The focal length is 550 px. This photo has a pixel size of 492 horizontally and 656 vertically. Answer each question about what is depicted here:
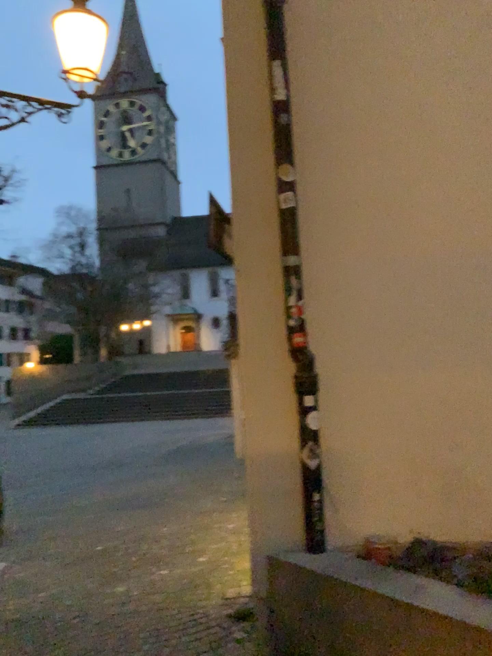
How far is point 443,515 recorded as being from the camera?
8.93 ft

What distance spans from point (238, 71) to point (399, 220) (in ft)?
3.94

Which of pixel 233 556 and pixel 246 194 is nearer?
pixel 246 194

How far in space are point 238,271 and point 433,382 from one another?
45.1 inches

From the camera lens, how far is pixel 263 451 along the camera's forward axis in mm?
2797

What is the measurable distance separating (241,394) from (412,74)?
1.89 m

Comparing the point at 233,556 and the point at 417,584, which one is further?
the point at 233,556

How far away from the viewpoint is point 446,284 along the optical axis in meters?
2.79

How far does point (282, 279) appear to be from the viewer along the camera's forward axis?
281 cm

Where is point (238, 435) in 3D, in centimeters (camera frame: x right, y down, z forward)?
(-3, 59, 283)

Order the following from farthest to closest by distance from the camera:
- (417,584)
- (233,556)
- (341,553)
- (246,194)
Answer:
(233,556) > (246,194) > (341,553) > (417,584)

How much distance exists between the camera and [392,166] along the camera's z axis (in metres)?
2.85

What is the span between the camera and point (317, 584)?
8.12 feet

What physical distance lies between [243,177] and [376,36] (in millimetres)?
1021

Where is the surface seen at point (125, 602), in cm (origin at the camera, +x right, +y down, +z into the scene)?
(-85, 200, 389)

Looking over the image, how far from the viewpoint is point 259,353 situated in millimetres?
2830

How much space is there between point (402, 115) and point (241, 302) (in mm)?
1288

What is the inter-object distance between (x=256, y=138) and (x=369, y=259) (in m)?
0.87

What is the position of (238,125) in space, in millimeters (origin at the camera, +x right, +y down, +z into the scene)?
(-36, -1061, 2980)

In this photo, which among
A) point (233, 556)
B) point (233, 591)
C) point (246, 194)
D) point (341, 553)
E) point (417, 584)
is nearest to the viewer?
point (417, 584)

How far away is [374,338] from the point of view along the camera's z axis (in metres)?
2.82

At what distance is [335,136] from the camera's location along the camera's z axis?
2891mm
